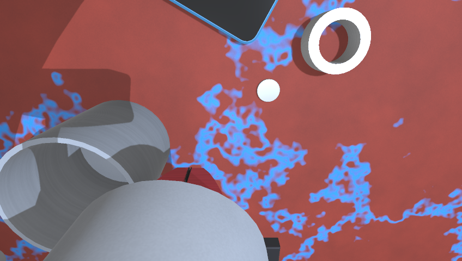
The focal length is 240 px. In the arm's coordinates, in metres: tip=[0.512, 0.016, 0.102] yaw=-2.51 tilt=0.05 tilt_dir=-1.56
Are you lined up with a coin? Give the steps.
Coin: at (268, 90)
Where the gripper would land: (199, 137)
Error right in the picture ≈ 0.061 m
Error up in the picture ≈ 0.045 m
Picture right, in the arm's axes = (cos(yaw), sin(yaw)) = (cos(-2.51), sin(-2.51)) = (-0.807, -0.590)
Picture up, in the arm's axes = (-sin(yaw), cos(yaw)) = (0.590, -0.807)
Move = error right × picture right + error up × picture up = 0.061 × (-0.807, -0.590) + 0.045 × (0.590, -0.807) = (-0.023, -0.072) m
New position = tip + move = (0.512, 0.016) + (-0.023, -0.072) = (0.489, -0.056) m
Distance to move = √((-0.023)² + (-0.072)²) = 0.076 m
Lined up (within 0.02 m)? 0.076 ≥ 0.02, so no
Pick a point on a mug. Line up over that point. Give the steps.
Mug: at (78, 173)
Where the gripper would land: (199, 137)
Error right in the picture ≈ -0.104 m
Error up in the picture ≈ -0.025 m
Picture right, in the arm's axes = (cos(yaw), sin(yaw)) = (cos(-2.51), sin(-2.51)) = (-0.807, -0.590)
Picture up, in the arm's axes = (-sin(yaw), cos(yaw)) = (0.590, -0.807)
Move = error right × picture right + error up × picture up = -0.104 × (-0.807, -0.590) + (-0.025) × (0.590, -0.807) = (0.069, 0.082) m
New position = tip + move = (0.512, 0.016) + (0.069, 0.082) = (0.581, 0.098) m
Distance to move = √(0.069² + 0.082²) = 0.107 m
Lined up before the move (within 0.02 m)? 0.107 ≥ 0.02, so no
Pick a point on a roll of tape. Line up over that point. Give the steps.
Roll of tape: at (353, 47)
Where the gripper would land: (199, 137)
Error right in the picture ≈ 0.126 m
Error up in the picture ≈ 0.080 m
Picture right, in the arm's axes = (cos(yaw), sin(yaw)) = (cos(-2.51), sin(-2.51)) = (-0.807, -0.590)
Picture up, in the arm's axes = (-sin(yaw), cos(yaw)) = (0.590, -0.807)
Move = error right × picture right + error up × picture up = 0.126 × (-0.807, -0.590) + 0.080 × (0.590, -0.807) = (-0.054, -0.139) m
New position = tip + move = (0.512, 0.016) + (-0.054, -0.139) = (0.458, -0.123) m
Distance to move = √((-0.054)² + (-0.139)²) = 0.149 m
Lined up before the move (within 0.02 m)? 0.149 ≥ 0.02, so no
